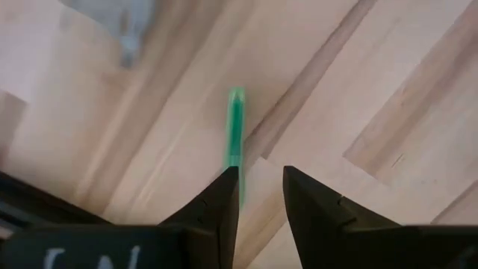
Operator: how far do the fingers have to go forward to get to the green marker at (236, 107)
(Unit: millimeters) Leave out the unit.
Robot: 51
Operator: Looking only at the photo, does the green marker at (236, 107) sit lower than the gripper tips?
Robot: no
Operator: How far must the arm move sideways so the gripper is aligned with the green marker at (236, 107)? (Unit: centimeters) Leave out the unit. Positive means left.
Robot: +1.3
